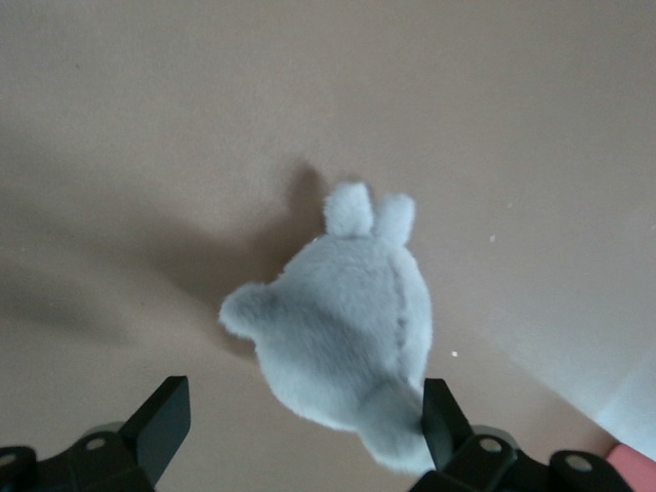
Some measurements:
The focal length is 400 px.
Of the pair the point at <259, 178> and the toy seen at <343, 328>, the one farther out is the point at <259, 178>.
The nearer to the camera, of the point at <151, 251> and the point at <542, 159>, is the point at <151, 251>.
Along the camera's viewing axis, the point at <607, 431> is 0.402 metres out.
